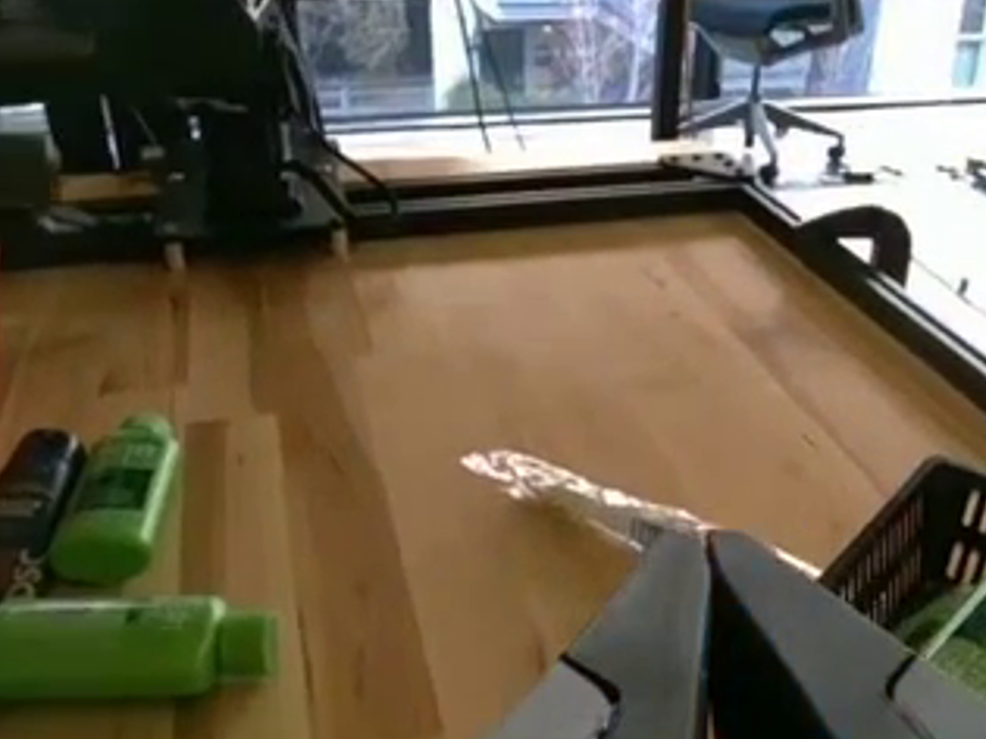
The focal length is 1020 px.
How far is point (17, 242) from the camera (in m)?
0.642
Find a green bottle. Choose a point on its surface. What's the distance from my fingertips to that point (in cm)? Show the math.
Where the fingertips would meet: pixel (720, 562), depth ~ 10.9 cm
Green bottle: pixel (104, 546), depth ~ 39.0 cm
Ahead = object depth - fingertip depth = 39.0 - 10.9 = 28.1 cm
Right of the fingertips ~ -21.1 cm
Down from the fingertips ~ 4.2 cm
Distance = sqrt(ahead**2 + right**2 + down**2) = sqrt(28.1**2 + (-21.1)**2 + 4.2**2) = 35.4 cm
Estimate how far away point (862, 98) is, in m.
3.989
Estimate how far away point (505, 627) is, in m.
0.389
